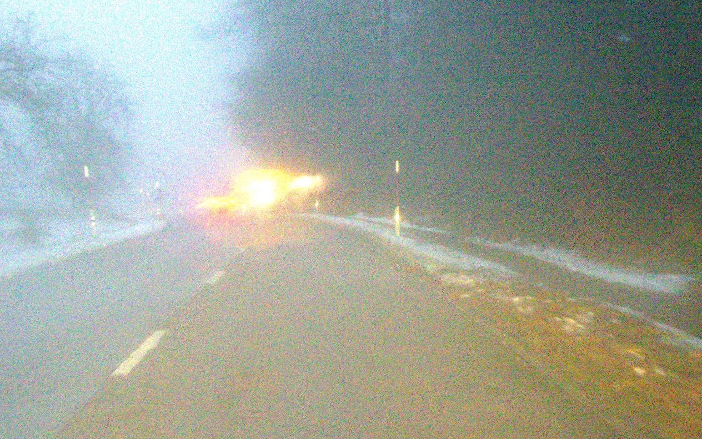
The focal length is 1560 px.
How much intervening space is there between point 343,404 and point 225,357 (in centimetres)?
313

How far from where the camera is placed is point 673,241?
1250 inches

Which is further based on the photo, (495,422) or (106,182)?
(106,182)

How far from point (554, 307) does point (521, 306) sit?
2.14ft

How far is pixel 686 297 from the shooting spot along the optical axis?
22.8 metres

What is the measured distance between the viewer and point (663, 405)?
11.2 meters

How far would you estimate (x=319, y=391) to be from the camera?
12.0m

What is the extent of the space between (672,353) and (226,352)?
13.0 feet

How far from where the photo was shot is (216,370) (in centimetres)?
1288

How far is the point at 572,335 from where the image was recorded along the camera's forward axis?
16034mm

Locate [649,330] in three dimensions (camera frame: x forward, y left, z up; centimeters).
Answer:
(1541, -294, -109)

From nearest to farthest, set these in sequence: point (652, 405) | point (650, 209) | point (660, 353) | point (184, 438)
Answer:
point (184, 438) < point (652, 405) < point (660, 353) < point (650, 209)

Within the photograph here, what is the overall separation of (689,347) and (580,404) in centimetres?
344

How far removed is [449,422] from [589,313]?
760 cm

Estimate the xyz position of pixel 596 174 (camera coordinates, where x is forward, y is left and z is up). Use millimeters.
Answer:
(35322, -5544, 1013)

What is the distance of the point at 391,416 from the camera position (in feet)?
34.8

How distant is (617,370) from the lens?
13.2 m

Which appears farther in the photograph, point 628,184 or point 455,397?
point 628,184

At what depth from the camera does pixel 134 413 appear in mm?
10688

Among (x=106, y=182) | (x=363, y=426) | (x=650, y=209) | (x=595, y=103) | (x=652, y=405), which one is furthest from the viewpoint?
(x=106, y=182)

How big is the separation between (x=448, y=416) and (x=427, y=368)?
2645mm

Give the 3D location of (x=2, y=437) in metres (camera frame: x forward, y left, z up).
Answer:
(9.61, 2.15, -1.34)

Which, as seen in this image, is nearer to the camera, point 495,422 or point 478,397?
point 495,422
